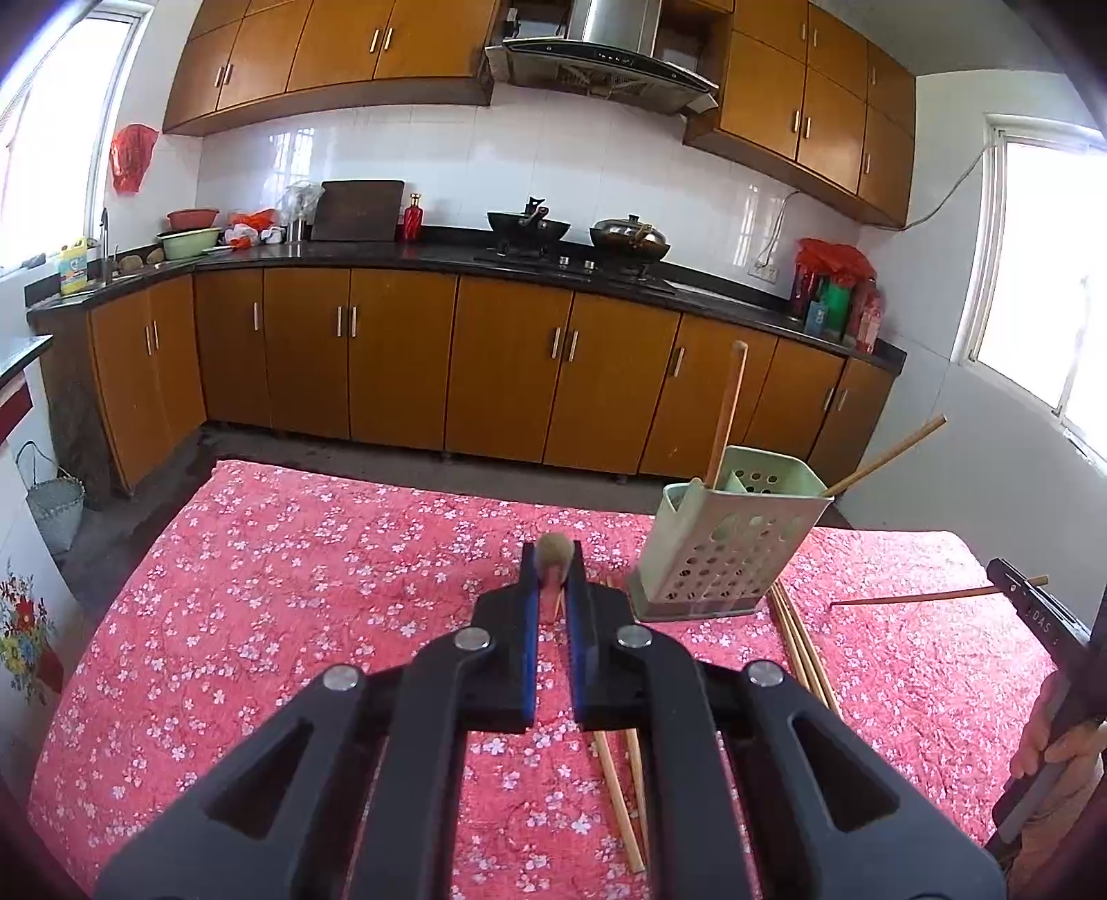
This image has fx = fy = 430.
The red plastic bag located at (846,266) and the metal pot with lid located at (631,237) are 1.18m apart.
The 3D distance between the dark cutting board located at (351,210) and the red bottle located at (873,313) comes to 2.44m.
